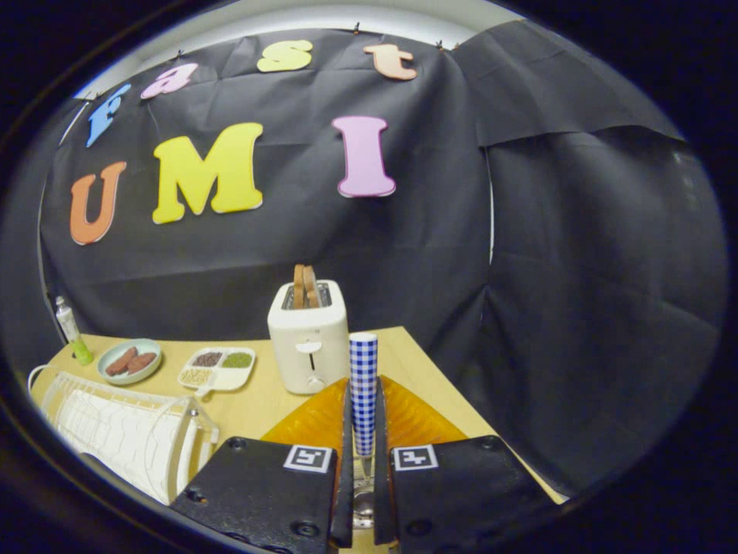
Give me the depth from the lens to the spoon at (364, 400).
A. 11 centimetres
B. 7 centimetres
A. 11 centimetres
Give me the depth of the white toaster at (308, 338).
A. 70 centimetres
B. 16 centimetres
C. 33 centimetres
C. 33 centimetres
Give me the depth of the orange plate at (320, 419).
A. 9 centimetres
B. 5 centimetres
A. 9 centimetres
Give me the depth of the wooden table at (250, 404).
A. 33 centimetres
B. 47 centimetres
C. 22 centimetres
A. 33 centimetres
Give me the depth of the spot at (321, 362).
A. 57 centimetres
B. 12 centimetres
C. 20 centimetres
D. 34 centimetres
D. 34 centimetres
